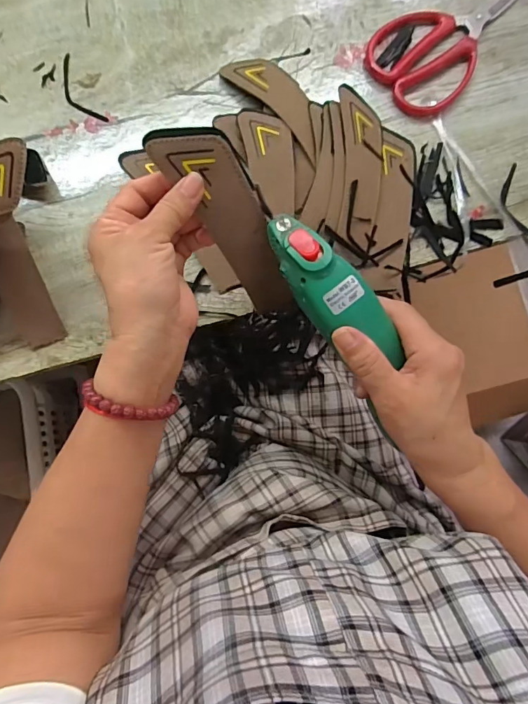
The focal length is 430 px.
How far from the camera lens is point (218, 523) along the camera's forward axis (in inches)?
12.76

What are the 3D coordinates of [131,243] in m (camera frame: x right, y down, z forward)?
(-0.079, -0.064, 0.254)

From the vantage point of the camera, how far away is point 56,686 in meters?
0.206

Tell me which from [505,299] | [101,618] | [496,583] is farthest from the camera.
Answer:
[505,299]

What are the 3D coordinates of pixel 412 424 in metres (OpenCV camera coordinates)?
(0.093, 0.046, 0.281)

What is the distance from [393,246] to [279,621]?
326 mm

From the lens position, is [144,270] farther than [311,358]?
No

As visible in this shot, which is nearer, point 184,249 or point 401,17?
point 184,249

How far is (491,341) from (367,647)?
0.868 m

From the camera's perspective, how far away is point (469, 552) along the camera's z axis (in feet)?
0.792

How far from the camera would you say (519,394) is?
0.924m

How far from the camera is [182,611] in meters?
0.224

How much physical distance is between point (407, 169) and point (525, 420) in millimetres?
722

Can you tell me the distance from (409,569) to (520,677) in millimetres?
62

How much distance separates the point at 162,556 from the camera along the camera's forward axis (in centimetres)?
33.8

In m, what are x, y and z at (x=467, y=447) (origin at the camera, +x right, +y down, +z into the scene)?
(0.130, 0.062, 0.286)

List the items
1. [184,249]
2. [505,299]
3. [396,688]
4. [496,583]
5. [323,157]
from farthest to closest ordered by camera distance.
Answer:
[505,299], [323,157], [184,249], [496,583], [396,688]

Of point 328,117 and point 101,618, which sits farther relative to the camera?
point 328,117

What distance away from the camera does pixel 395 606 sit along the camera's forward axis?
0.227 m

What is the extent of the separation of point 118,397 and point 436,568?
199 mm

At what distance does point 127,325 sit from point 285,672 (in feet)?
0.610

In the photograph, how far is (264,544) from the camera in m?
0.313

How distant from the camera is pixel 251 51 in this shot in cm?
43.1
